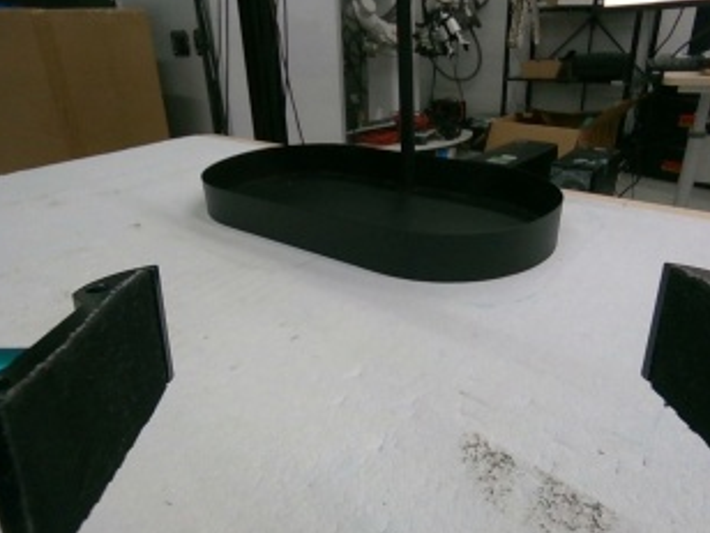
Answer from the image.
Question: Is the point at x=47, y=153 set back farther from the camera than the point at x=697, y=24? Return a boolean.
Answer: true

Question: please estimate depth for the point at x=296, y=455
(in centimetres)
Answer: It's about 18 cm away.

Question: Which is closest to the camera between the tray @ x=383, y=206 and the point at x=250, y=275?
Answer: The point at x=250, y=275 is the nearer one.

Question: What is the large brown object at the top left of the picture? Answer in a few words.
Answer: A cardboard box.

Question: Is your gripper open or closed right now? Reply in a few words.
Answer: It is open.

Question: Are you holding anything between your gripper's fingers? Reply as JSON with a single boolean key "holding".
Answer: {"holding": false}

Question: How much distance separates the camera from the point at x=549, y=100 (centimetres)?
Answer: 287 cm, roughly.

